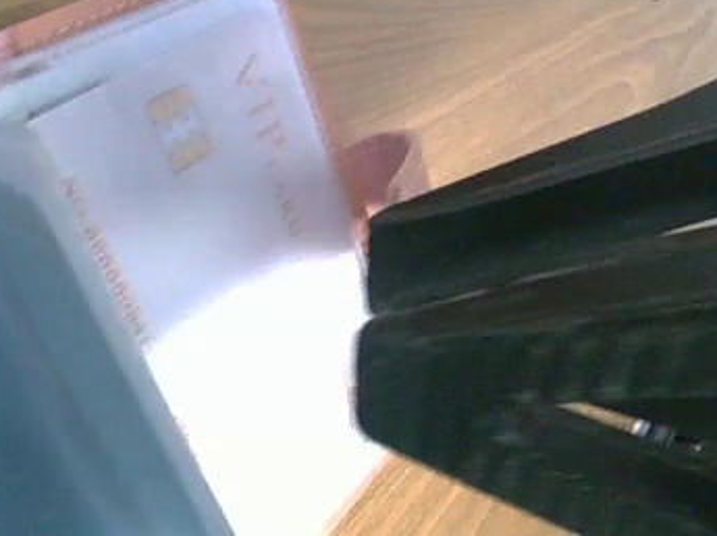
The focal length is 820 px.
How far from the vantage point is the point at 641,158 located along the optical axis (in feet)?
0.273

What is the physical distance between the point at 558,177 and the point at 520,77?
166 mm

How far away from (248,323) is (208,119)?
34mm

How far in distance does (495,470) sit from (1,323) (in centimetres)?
6.7

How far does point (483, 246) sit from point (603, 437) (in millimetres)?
24

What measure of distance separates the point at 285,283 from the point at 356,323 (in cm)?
2.4

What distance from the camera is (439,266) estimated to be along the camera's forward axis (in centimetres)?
9.4

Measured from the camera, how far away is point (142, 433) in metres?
0.097

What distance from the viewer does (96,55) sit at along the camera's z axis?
118 mm

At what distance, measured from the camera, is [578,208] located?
87 millimetres

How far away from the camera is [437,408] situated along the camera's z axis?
7.8 cm

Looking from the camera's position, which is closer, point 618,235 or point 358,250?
point 618,235

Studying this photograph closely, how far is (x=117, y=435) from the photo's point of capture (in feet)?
0.337

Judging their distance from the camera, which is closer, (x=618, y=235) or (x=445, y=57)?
(x=618, y=235)

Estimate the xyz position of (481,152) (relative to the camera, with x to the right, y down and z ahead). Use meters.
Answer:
(0.032, -0.030, 0.224)

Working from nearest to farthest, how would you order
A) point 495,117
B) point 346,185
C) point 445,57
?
point 346,185 < point 445,57 < point 495,117

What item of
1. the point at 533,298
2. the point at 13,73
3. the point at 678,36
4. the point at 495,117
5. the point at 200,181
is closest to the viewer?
the point at 533,298

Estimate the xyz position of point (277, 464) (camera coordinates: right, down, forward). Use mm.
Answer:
(-15, 37, 149)

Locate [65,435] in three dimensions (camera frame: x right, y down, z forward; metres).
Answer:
(-0.041, 0.023, 0.110)

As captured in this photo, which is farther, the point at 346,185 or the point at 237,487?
the point at 346,185

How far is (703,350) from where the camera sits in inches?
2.56

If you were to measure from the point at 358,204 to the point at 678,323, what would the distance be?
0.342 feet

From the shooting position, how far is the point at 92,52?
117 mm
